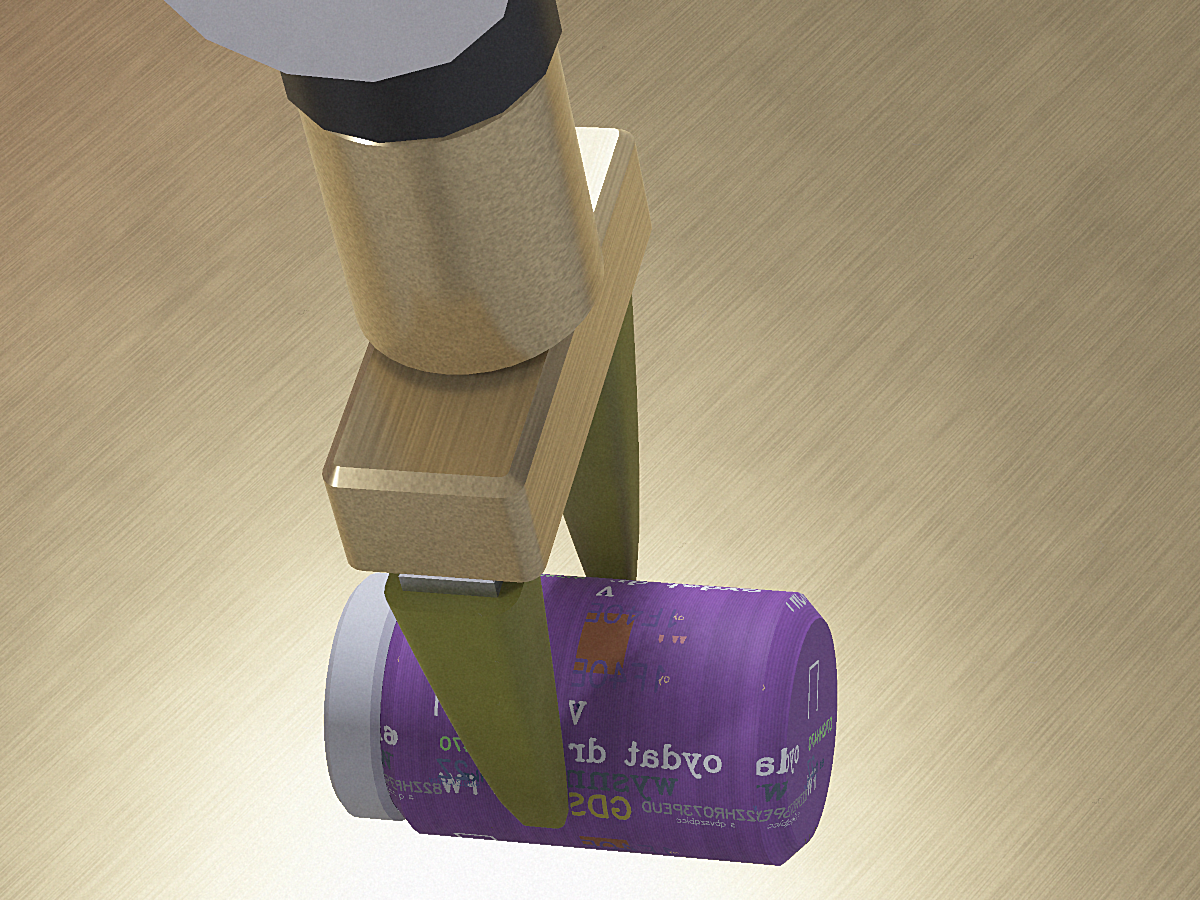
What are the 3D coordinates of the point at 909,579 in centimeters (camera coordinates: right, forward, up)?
(9.4, 130.9, -3.9)

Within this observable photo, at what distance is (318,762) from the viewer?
1.265 meters

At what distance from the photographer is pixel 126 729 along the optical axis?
1272 mm

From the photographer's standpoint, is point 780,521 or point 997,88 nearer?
point 780,521

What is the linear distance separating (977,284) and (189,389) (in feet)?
0.835

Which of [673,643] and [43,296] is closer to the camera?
[673,643]

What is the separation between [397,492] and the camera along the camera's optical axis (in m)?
0.960

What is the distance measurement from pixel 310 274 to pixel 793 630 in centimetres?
36.3

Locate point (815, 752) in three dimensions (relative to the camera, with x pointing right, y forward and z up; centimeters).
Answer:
(5.5, 109.2, -7.7)

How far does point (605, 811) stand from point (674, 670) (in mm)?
41

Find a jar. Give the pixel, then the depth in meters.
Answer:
[641, 722], 1.063 meters

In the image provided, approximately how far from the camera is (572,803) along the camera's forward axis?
107.5 centimetres

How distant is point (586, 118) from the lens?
1.435m

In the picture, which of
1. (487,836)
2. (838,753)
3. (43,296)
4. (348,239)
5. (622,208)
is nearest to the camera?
(348,239)

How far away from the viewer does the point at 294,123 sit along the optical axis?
4.703ft

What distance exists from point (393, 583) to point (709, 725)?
0.107 m

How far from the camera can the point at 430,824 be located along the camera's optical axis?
43.17 inches

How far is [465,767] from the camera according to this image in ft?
3.538
